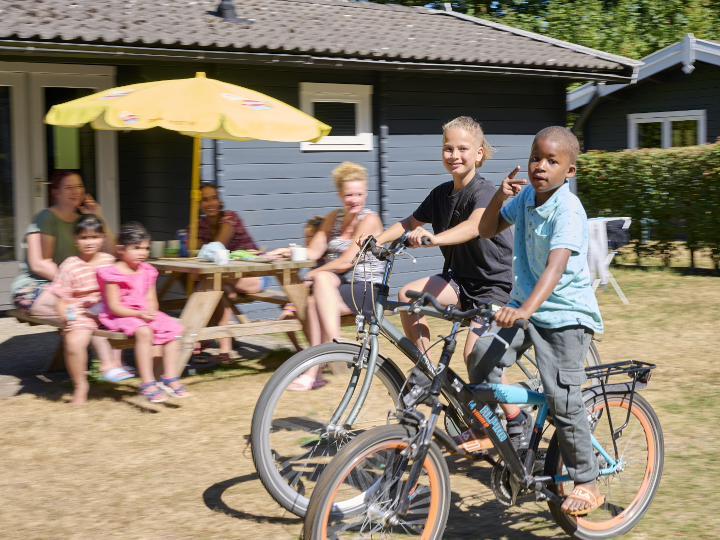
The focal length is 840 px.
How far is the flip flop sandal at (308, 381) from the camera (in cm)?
378.5
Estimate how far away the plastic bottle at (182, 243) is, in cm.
727.9
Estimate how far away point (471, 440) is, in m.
3.549
